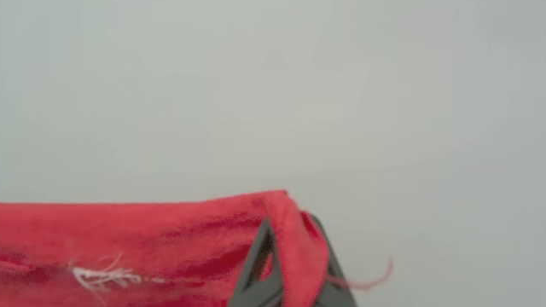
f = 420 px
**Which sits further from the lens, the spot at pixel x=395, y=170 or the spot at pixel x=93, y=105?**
The spot at pixel x=93, y=105.

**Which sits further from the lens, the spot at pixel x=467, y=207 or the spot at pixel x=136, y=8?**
The spot at pixel x=136, y=8.

